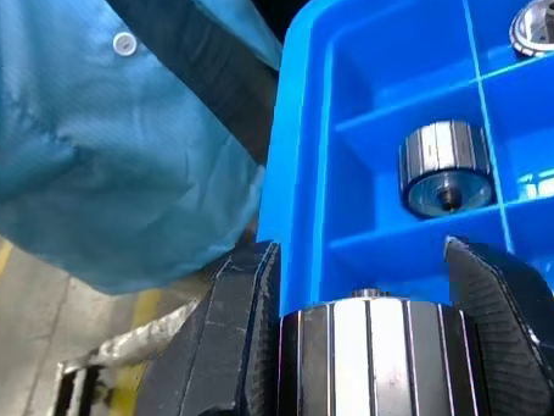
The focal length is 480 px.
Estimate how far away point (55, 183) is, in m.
0.381
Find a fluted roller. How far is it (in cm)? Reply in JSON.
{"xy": [445, 168], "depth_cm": 15.4}
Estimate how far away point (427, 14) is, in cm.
19.7
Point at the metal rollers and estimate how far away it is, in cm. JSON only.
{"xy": [378, 375], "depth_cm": 7.0}
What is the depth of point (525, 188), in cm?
17.0
